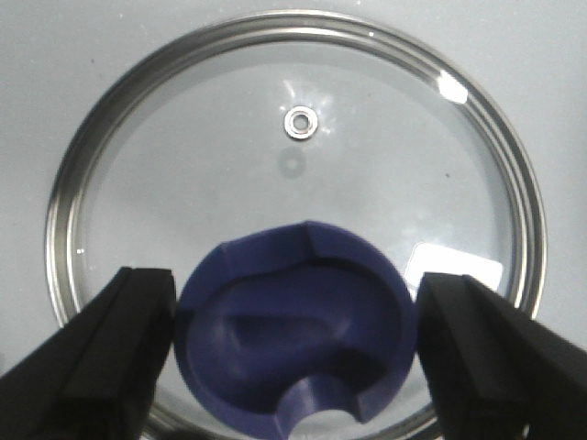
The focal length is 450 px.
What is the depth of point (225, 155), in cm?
16.2
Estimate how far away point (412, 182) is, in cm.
16.4
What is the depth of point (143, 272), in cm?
10.3
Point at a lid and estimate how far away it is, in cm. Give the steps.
Location: (270, 119)
Opposite edges: (60, 168), (525, 158)
Size in the image = √((525 - 60)² + (168 - 158)²) = 465 px
Actual size ≈ 16.3 cm
Depth = focal length · actual size / size in the image = 450 · 16.3 / 465 = 15.8 cm
